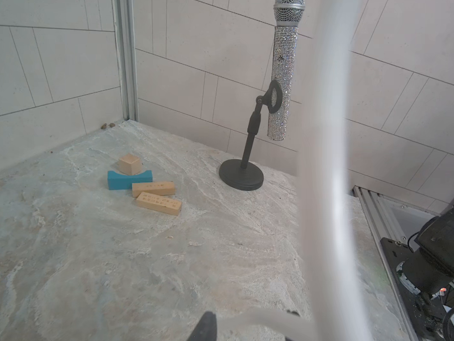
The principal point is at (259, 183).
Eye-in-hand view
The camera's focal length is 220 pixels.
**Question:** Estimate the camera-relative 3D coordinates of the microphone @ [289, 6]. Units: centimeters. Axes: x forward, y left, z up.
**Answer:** (33.9, -5.9, 27.7)

